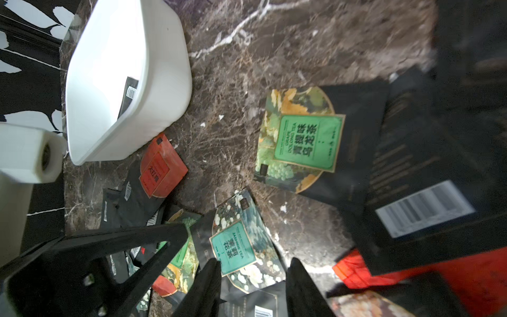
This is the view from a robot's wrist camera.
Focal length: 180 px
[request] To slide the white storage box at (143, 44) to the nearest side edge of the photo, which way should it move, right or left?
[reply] left
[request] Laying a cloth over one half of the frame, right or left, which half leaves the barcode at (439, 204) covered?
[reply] right
